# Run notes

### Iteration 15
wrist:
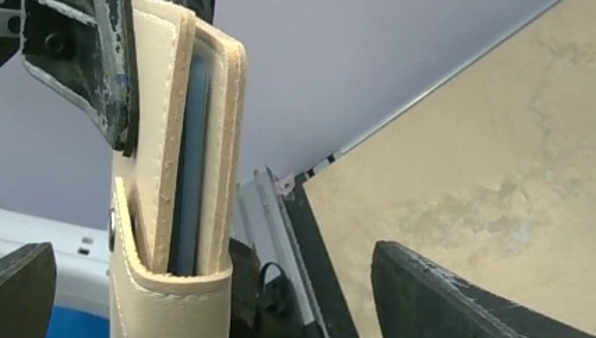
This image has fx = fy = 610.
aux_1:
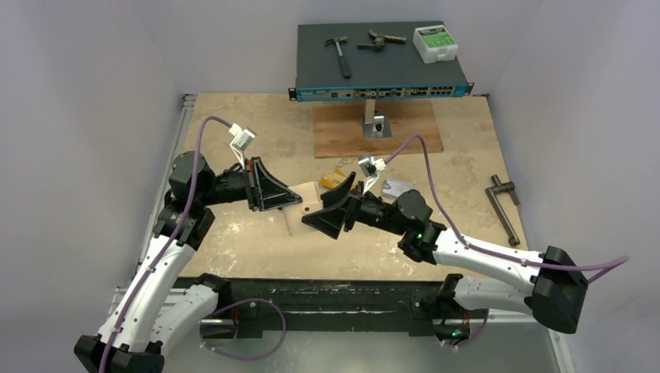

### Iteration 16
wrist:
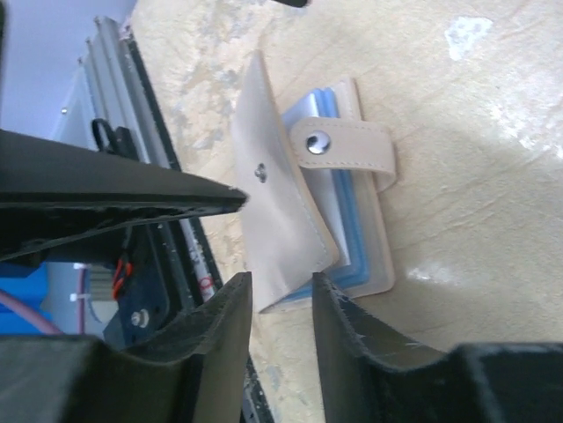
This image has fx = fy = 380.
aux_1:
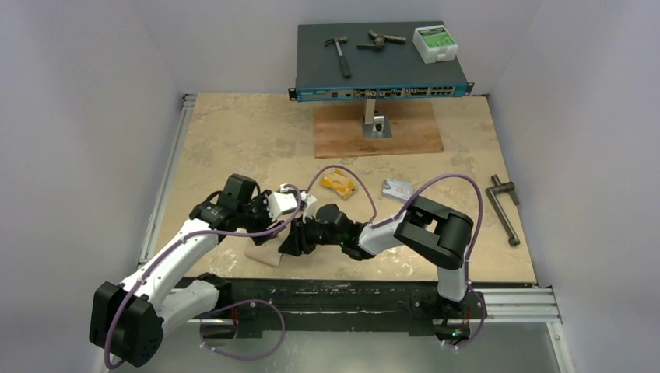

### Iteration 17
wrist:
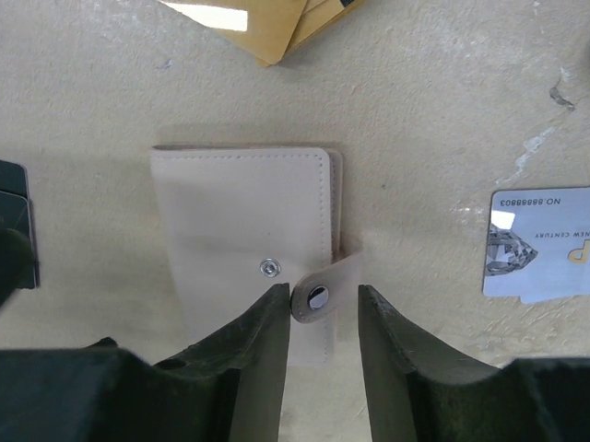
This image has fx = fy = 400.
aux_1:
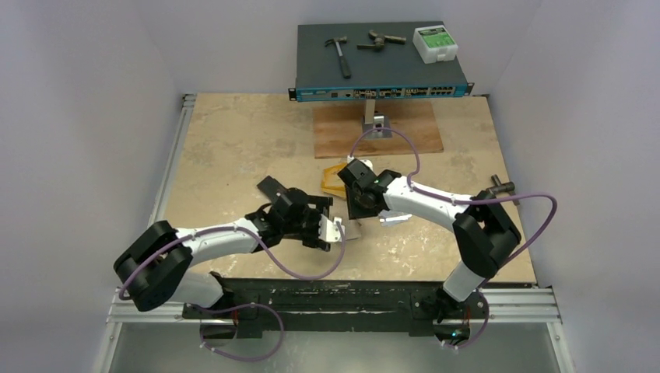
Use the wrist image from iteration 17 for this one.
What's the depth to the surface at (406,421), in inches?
around 2.4 inches
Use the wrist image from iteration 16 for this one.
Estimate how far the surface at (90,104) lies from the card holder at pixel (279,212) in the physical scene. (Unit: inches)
around 15.0 inches
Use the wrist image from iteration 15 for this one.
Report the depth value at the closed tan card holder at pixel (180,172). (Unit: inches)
around 5.2 inches
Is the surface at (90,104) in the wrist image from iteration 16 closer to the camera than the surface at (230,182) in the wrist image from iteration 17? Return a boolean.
false
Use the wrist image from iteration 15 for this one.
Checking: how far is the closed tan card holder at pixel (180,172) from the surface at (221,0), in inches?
around 21.6 inches
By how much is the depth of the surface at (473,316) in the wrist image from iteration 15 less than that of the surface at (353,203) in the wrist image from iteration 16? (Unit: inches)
2.8 inches
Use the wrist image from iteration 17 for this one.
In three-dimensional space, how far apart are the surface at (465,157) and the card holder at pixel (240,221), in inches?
around 3.8 inches
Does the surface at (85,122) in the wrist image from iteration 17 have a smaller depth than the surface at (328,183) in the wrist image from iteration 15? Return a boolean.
true
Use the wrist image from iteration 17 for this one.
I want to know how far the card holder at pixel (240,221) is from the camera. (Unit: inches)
around 6.6 inches
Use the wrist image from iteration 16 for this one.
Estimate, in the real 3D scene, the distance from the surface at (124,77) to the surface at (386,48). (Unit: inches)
around 12.4 inches
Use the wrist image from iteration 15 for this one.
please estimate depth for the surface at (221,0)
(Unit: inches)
around 25.5 inches
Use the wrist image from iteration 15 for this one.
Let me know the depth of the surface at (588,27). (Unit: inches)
around 23.8 inches
